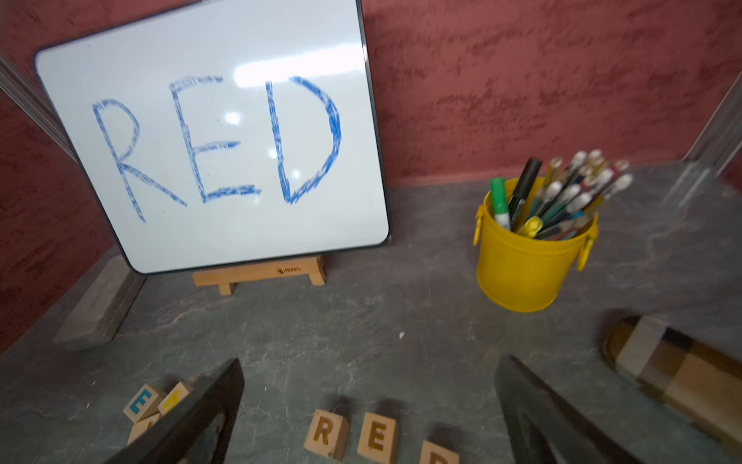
Input: In the photo, does the yellow pencil cup seen at column 524, row 266 appear to the left of the hand? (Y/N)
Output: N
Input: How far laterally do the gripper fingers have to travel to be aligned with the wooden stand seen at column 310, row 265, in inches?
Output: left 3.0 in
Input: What depth does the camera see the yellow pencil cup seen at column 524, row 266 at, in inches?
Output: around 10.2 in
Input: Does the whiteboard seen at column 212, row 102 lie left or right of the jaws?
Output: left
Input: How far is the wooden stand seen at column 310, row 265 in front of your fingers, counting only the direction they point, in inches?
Output: around 9.0 in
Input: How far forward, along the gripper's axis, is the whiteboard seen at column 212, row 102 from the tips of the jaws, in inches?
Output: around 11.1 in
